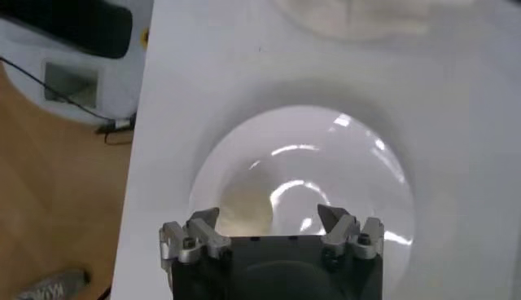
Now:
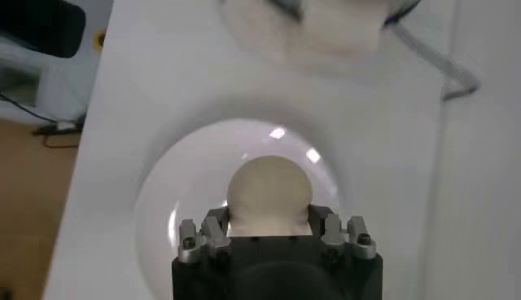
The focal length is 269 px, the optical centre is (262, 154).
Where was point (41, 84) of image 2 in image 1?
[99, 85]
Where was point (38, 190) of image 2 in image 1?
[104, 184]
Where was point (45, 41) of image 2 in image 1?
[100, 44]
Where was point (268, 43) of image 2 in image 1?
[320, 18]
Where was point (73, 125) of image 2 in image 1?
[129, 123]
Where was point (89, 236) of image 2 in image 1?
[147, 234]
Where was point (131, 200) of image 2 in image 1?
[184, 197]
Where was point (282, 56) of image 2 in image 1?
[338, 31]
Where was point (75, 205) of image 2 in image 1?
[132, 202]
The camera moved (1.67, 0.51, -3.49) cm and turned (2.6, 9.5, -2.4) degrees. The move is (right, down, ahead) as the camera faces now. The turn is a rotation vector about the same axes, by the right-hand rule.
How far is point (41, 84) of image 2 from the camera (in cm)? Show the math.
Match in image 1: (99, 85)
Lens distortion: small
Corrected for the turn = (99, 85) rotated by (-2.6, -9.5, 2.4) degrees = (36, 82)
Disparity in x = 36 - 41 = -5 px, too small to triangulate
Depth by eye: about 81.2 cm
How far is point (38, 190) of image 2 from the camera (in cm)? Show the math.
Match in image 1: (104, 184)
Lens distortion: small
Corrected for the turn = (104, 184) rotated by (-2.6, -9.5, 2.4) degrees = (34, 192)
Disparity in x = 34 - 38 = -4 px, too small to triangulate
Depth by eye: about 102.2 cm
